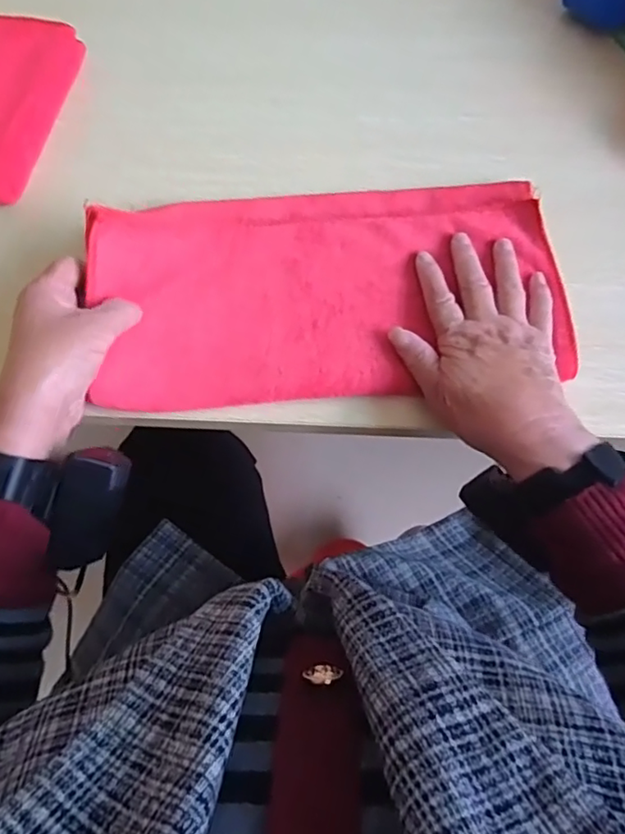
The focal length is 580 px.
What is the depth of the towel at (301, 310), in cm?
40.2
